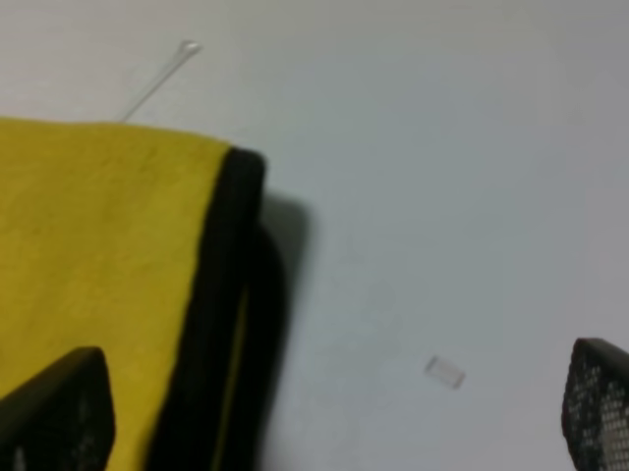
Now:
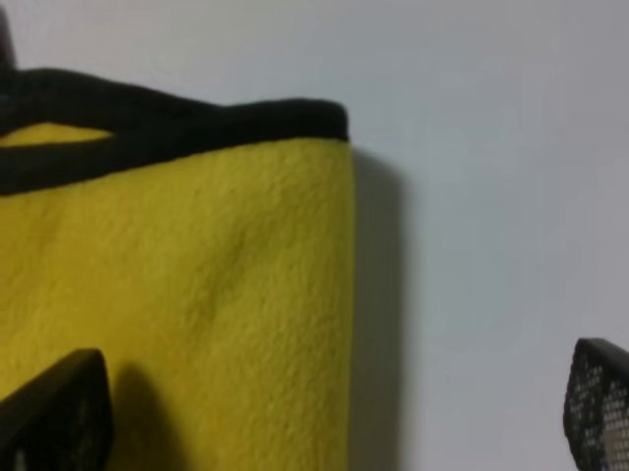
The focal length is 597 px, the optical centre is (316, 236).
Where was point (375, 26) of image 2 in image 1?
out of view
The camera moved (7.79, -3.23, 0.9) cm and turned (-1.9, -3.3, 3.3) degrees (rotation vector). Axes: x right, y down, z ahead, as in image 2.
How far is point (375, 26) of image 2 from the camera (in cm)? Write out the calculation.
Same point in image 1: out of view, so can't triangulate
Depth by eye ≈ 16.2 cm
